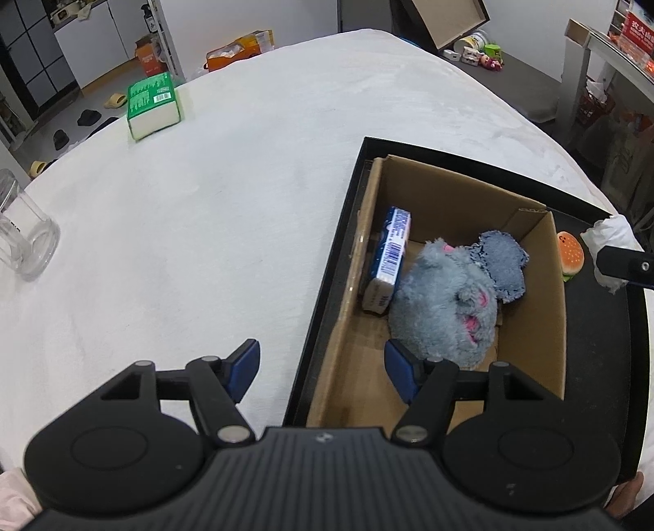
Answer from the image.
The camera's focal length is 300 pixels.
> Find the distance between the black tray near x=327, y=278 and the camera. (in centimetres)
25.0 cm.
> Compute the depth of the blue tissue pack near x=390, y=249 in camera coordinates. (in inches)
8.4 in.
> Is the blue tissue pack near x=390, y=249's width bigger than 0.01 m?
Yes.
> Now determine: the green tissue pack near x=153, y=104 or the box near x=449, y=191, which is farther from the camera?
The green tissue pack.
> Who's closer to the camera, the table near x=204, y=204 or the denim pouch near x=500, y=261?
The denim pouch.
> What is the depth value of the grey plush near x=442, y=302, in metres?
0.188 m.
